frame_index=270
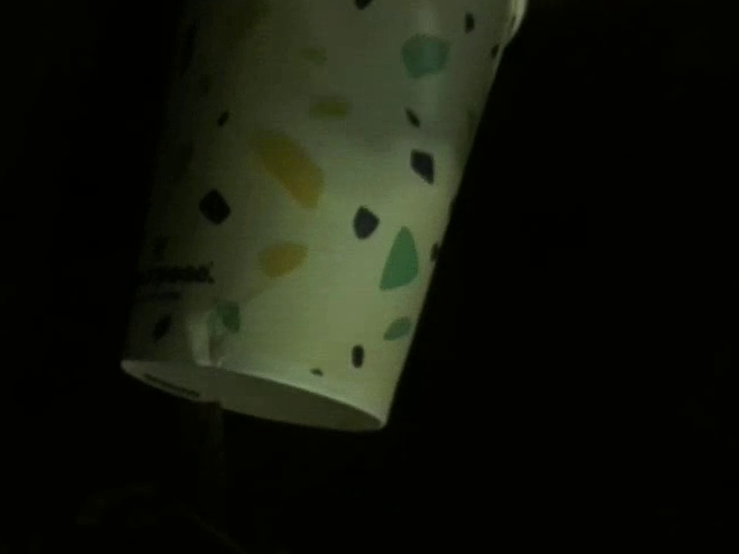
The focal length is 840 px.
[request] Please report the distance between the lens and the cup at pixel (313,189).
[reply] 17.0 centimetres.
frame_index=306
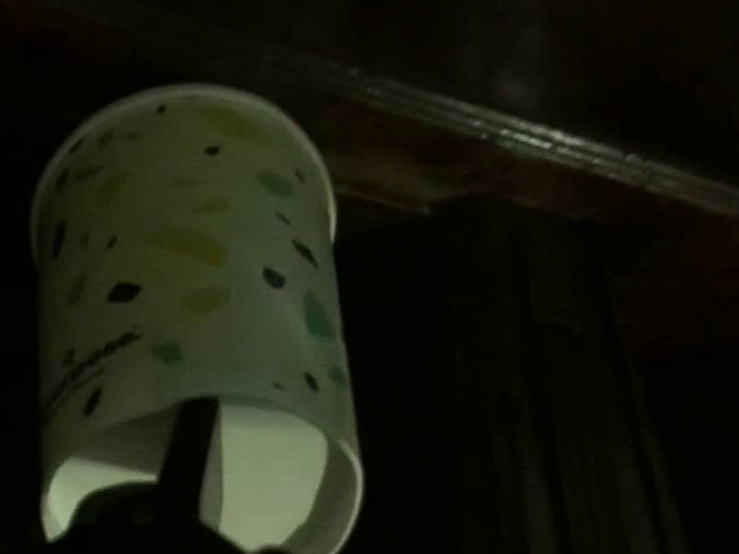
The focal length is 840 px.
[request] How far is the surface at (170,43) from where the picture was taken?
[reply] 21.4 centimetres.
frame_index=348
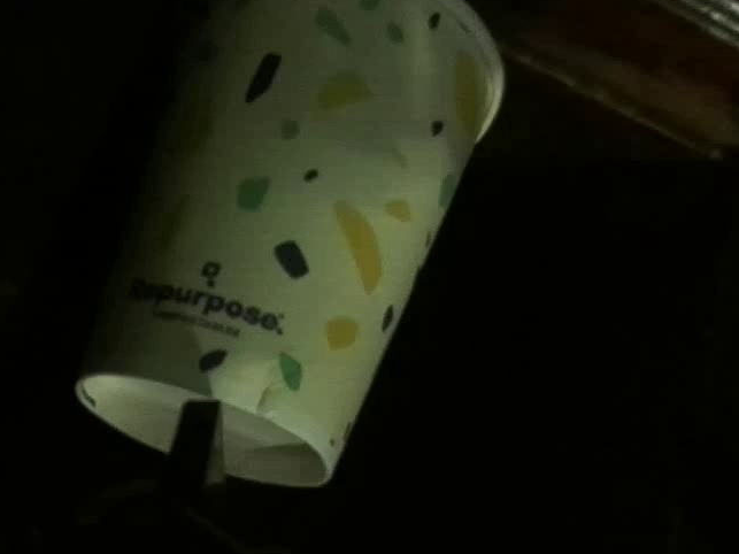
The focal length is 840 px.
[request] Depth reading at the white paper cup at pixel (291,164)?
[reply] 17.3 centimetres.
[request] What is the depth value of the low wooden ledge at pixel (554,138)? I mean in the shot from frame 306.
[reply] 24.6 centimetres.
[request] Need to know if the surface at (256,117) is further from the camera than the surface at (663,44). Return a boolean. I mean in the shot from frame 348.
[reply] False
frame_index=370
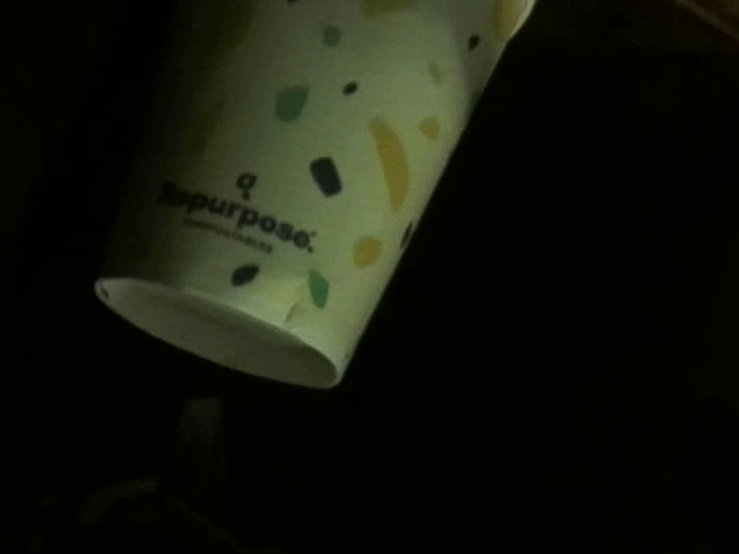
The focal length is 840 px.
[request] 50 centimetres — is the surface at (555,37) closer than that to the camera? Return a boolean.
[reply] True
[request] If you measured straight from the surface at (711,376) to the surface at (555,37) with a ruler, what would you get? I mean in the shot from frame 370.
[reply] 9.6 centimetres.
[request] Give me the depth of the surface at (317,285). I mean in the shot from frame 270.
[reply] 16.9 centimetres.
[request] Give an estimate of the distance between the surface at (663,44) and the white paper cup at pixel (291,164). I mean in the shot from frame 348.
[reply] 9.6 centimetres.
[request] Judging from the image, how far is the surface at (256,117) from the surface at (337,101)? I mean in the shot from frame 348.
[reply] 1.7 centimetres.
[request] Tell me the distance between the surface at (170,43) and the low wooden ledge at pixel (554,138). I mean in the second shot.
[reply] 10.9 centimetres.
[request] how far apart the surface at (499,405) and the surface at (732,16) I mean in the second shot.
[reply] 11.2 centimetres.
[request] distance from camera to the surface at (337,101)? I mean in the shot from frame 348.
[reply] 17.8 centimetres.
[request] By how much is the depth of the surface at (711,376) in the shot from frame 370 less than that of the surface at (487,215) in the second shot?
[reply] 5.8 centimetres.
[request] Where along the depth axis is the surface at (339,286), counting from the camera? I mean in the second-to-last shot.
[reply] 17.4 centimetres.
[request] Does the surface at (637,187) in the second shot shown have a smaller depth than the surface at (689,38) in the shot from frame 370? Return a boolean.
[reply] False
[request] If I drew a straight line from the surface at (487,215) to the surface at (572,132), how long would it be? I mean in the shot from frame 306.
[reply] 3.3 centimetres.
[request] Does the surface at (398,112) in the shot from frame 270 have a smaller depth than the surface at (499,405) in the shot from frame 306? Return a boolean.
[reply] True
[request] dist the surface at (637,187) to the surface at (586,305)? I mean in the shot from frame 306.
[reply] 4.3 centimetres.
